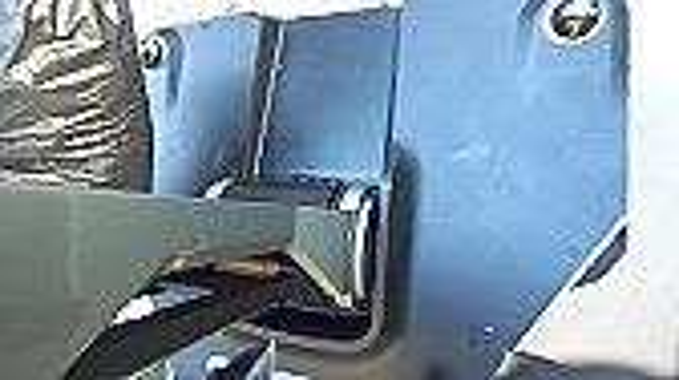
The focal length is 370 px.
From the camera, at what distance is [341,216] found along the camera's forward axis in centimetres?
31.4

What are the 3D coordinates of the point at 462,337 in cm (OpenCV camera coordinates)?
(12.3, 14.6, 35.9)

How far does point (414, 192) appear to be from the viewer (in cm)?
38.7

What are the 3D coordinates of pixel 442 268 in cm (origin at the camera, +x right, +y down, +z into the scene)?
(10.6, 8.0, 37.0)

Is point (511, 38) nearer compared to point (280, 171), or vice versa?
point (511, 38)

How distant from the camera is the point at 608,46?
0.353m

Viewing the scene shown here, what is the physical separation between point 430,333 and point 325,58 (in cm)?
36.0

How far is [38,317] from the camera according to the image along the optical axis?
0.370 ft

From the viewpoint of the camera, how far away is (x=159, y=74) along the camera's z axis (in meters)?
0.536

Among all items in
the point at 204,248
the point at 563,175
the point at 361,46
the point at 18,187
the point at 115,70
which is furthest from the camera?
the point at 361,46

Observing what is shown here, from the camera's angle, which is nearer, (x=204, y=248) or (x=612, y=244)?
(x=204, y=248)

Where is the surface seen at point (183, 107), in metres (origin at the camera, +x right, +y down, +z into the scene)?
(-0.220, -0.118, 0.521)

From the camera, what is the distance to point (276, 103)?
1.640ft

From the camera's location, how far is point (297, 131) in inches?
19.13

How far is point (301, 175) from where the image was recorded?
0.473 metres

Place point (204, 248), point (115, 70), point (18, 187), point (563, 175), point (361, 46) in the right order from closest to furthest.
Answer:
point (18, 187) < point (204, 248) < point (115, 70) < point (563, 175) < point (361, 46)

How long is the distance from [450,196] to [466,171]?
1.19 inches

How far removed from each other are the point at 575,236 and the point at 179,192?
47.6 centimetres

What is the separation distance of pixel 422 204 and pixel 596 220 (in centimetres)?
16.0

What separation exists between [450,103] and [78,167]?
0.347 m

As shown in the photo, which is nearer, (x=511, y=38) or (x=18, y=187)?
(x=18, y=187)

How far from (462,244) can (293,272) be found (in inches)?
7.08

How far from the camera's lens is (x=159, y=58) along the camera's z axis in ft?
1.759
